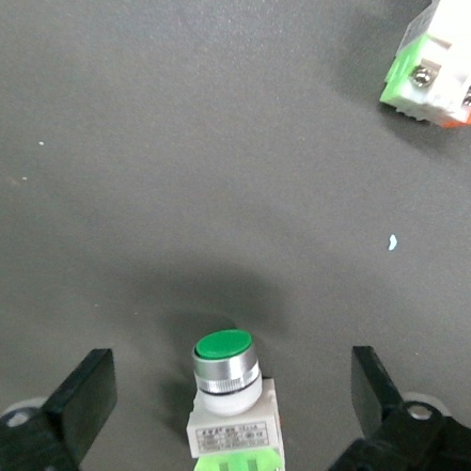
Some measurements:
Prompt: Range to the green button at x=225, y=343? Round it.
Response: About 17cm from the camera.

